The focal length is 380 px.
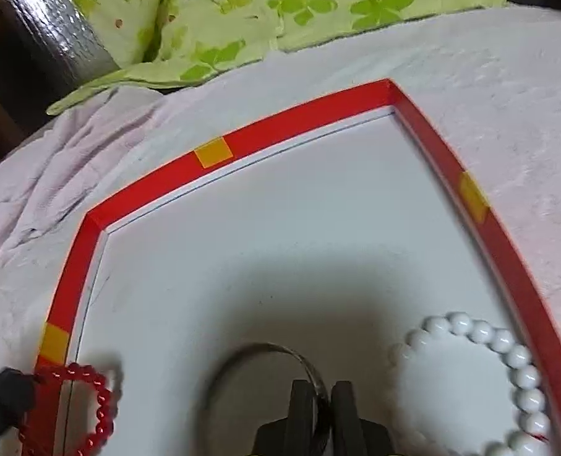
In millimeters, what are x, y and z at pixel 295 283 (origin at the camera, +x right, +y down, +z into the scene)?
(8, 28, 189)

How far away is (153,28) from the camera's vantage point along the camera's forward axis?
697 mm

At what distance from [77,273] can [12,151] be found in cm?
61.5

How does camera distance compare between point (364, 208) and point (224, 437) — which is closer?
point (224, 437)

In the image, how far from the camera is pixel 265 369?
16.2 centimetres

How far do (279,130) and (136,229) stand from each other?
13.6 centimetres

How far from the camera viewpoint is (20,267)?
41.3 cm

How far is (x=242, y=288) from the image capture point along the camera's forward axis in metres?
0.201

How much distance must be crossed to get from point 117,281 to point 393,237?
19.3cm

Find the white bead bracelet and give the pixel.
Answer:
(500,394)

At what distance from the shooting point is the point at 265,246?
21.5cm

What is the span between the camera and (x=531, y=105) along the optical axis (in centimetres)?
22.7

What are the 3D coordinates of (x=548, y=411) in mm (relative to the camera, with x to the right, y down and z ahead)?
(96, 62, 99)

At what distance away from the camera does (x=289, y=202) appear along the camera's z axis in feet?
0.762

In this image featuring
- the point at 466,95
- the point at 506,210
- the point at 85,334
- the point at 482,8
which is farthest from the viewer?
the point at 482,8

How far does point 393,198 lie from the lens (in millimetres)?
203

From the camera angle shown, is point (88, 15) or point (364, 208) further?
point (88, 15)

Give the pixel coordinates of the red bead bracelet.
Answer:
(85, 419)

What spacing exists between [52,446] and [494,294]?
259 mm
